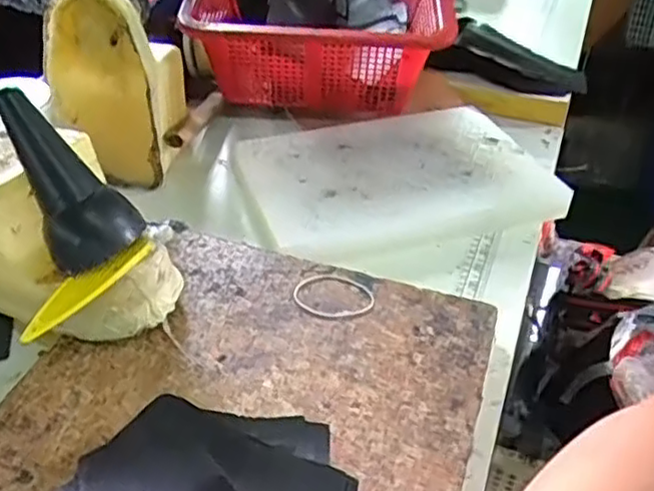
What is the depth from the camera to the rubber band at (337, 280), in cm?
54.9
